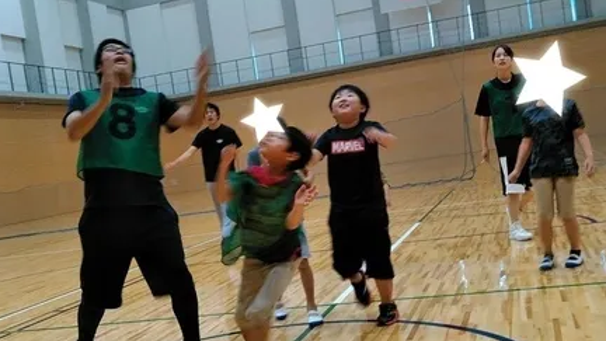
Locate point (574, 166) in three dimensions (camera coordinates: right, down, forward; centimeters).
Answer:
(198, -3, 508)

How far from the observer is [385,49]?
2419 centimetres

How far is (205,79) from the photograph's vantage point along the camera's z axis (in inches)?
128

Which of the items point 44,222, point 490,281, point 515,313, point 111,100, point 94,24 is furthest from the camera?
point 94,24

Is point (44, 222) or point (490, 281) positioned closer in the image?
point (490, 281)

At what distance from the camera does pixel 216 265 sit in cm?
773

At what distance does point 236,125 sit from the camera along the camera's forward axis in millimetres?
25660

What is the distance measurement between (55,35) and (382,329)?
2234cm

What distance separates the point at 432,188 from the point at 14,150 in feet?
43.4

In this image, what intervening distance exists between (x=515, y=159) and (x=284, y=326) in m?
3.08

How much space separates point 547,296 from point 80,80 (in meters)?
23.3

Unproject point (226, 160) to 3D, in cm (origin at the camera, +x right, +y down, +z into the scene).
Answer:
(-37, -5, 338)

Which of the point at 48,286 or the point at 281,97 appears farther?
the point at 281,97

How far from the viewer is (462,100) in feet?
73.3

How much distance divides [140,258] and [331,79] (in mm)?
20866

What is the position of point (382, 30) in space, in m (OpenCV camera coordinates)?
(2.75, -4.87, 24.27)

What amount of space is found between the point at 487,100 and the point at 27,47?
781 inches

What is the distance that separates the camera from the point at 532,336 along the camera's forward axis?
3663 millimetres

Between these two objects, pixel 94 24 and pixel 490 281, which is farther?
pixel 94 24

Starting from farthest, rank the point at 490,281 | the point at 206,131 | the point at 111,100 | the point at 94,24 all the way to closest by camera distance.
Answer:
the point at 94,24
the point at 206,131
the point at 490,281
the point at 111,100

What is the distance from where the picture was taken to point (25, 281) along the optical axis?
8.63m

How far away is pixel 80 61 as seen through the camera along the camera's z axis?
25.5m

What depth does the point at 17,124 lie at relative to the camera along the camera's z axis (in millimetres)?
21571
